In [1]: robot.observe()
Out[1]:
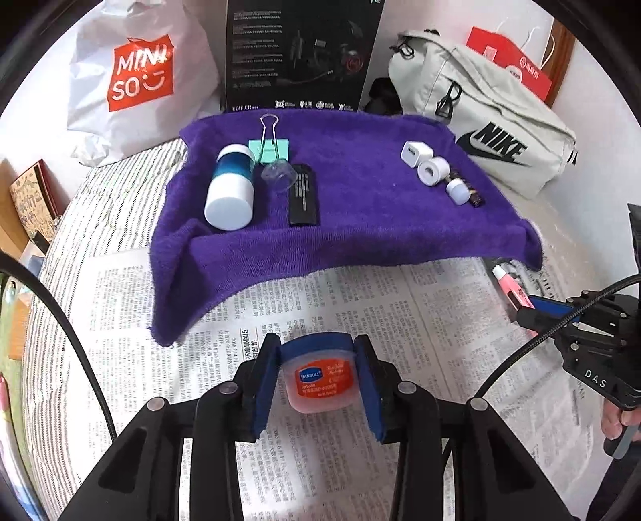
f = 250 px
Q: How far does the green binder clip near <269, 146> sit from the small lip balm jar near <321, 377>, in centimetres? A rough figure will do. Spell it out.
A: Twenty-two centimetres.
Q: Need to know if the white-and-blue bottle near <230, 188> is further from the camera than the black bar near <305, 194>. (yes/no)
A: No.
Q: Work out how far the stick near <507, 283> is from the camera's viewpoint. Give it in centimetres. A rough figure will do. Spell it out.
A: Sixteen centimetres.
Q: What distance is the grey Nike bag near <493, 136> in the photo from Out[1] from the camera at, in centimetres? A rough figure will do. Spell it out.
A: Twenty-five centimetres.
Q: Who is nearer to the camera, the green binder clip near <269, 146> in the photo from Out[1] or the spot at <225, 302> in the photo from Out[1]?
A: The spot at <225, 302> in the photo from Out[1].
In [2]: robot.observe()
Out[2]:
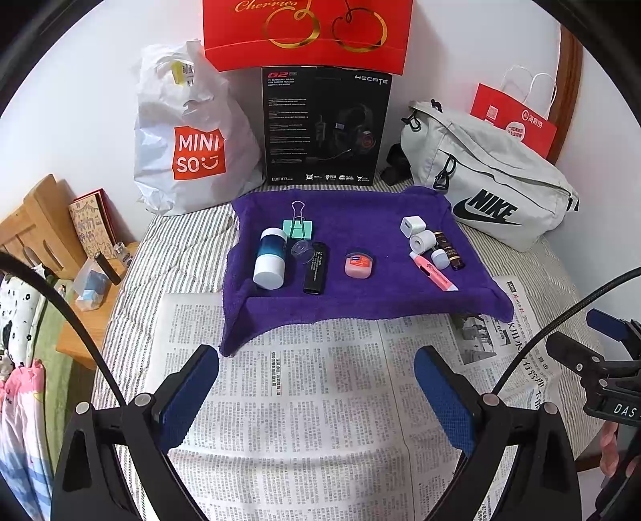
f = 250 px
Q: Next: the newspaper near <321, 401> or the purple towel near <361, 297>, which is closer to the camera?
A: The newspaper.
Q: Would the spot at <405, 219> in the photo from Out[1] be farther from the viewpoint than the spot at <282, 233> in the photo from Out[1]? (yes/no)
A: Yes.
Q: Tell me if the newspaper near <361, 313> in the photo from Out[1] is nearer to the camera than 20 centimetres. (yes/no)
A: Yes.
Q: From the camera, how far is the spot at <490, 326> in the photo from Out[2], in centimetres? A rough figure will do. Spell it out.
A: Twenty-seven centimetres.
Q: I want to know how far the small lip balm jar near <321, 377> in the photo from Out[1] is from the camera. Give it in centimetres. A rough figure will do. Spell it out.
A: Ten centimetres.
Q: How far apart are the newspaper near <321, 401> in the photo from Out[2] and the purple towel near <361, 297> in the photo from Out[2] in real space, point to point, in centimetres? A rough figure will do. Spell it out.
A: Eleven centimetres.
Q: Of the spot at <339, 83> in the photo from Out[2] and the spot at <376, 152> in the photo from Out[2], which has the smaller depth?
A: The spot at <339, 83> in the photo from Out[2].
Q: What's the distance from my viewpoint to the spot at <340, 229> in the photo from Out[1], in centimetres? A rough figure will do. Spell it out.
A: Fifteen centimetres.
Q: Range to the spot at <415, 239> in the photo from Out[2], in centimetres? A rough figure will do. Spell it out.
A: Thirty-four centimetres.
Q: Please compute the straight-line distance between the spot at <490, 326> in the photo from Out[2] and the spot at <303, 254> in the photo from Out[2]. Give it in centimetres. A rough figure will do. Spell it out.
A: Twenty-seven centimetres.
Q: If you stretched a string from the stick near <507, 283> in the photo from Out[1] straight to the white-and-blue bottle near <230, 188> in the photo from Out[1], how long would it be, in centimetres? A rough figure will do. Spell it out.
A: Twenty-three centimetres.
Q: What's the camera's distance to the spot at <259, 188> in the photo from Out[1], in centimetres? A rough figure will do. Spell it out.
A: Twenty-one centimetres.
